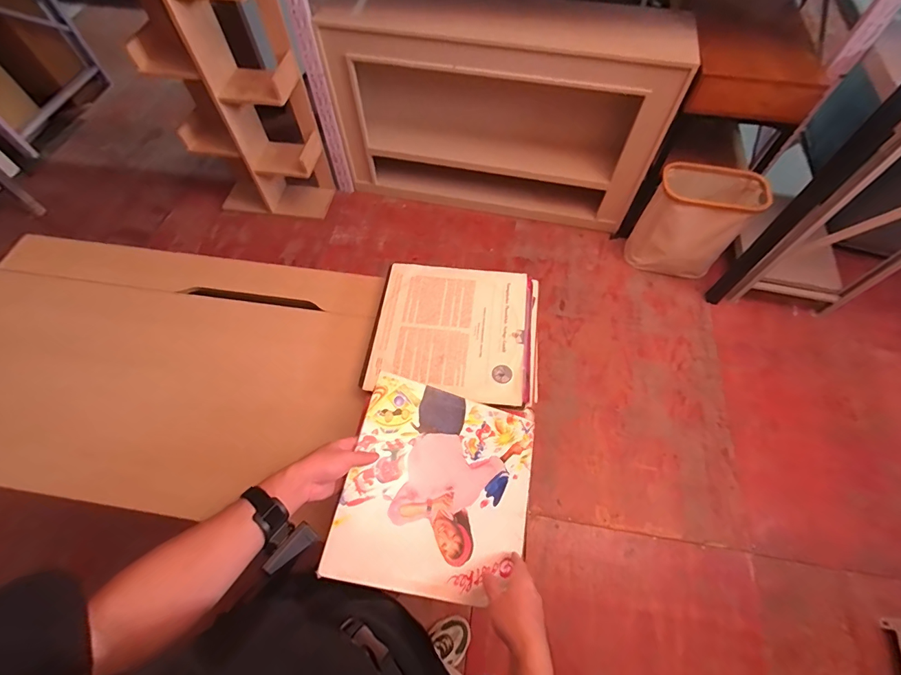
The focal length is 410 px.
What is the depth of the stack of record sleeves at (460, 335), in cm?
88.2
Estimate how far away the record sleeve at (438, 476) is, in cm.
67.7
